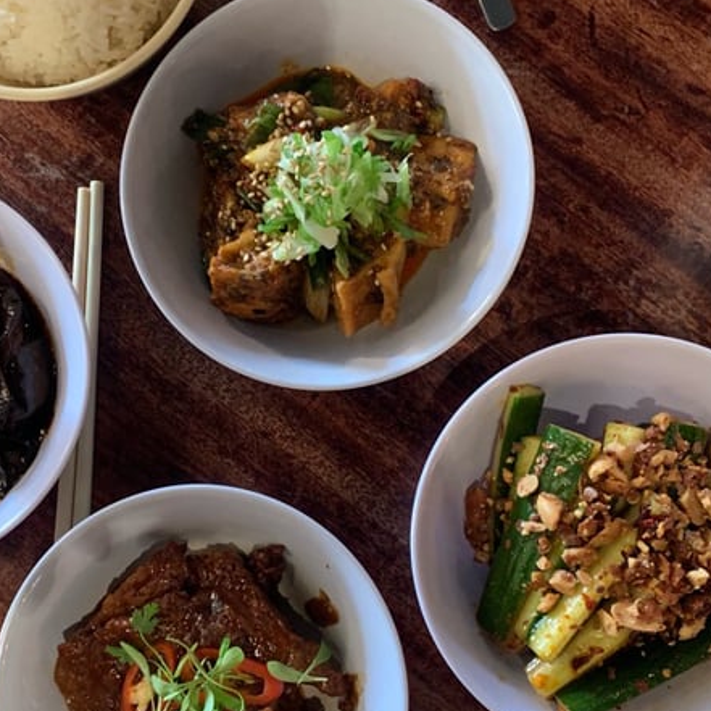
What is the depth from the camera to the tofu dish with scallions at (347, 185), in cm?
51.2
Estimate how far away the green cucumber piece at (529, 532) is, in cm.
50.9
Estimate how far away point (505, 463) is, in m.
0.512
